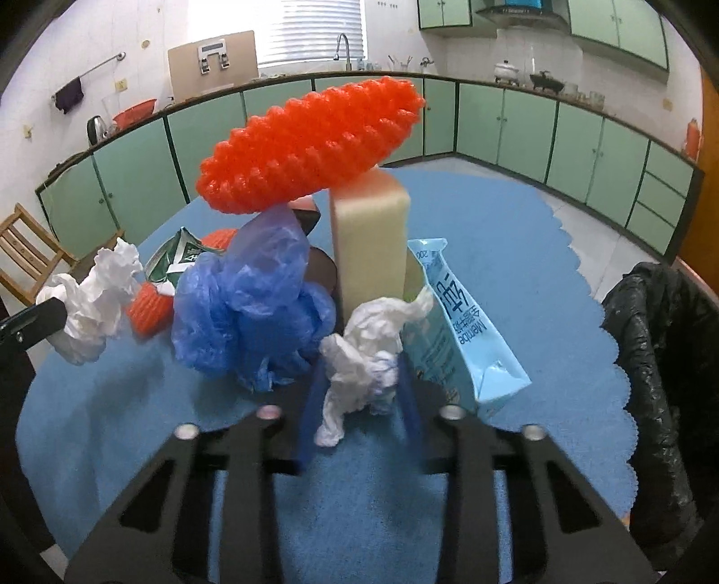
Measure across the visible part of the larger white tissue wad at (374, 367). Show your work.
Real size ≈ 3.1 cm
Edge pixels: (343, 336), (393, 385)
Size in the image = sqrt((393 - 343)^2 + (385 - 336)^2) = 70 px
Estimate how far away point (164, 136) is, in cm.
96.2
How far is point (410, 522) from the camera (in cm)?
9.1
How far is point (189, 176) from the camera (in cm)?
117.7
